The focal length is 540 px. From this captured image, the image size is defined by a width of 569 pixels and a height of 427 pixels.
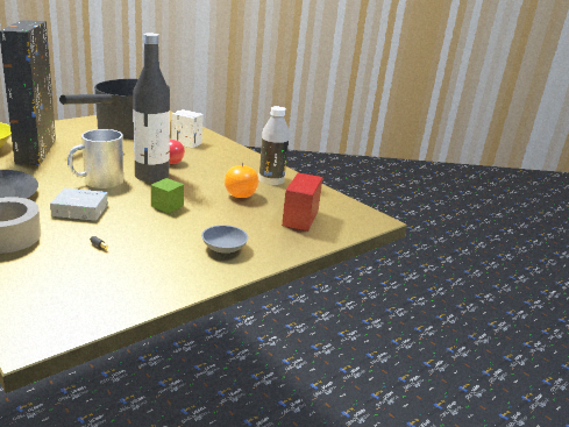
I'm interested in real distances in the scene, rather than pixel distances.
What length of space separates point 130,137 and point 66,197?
0.430 meters

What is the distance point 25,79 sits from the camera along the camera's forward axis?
1062 millimetres

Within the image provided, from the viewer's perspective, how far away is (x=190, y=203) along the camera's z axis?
1052mm

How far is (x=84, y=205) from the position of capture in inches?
36.88

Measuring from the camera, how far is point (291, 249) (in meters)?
0.929

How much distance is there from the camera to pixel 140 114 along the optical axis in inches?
41.89

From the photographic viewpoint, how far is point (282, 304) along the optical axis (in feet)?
7.883

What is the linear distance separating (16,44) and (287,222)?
2.160 feet

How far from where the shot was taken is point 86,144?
3.400 ft

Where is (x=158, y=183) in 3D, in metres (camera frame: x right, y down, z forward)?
(-0.241, -0.058, 1.012)

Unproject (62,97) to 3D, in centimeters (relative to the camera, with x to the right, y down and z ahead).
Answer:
(-50.0, -26.3, 115.7)

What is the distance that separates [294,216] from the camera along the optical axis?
3.245 ft

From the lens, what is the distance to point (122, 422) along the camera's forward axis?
5.616 feet

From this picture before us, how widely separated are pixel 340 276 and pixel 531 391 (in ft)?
2.951

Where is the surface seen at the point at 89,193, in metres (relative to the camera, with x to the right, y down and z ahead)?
(-0.369, -0.037, 0.982)

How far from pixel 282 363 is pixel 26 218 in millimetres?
1412

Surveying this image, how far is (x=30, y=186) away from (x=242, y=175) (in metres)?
0.422
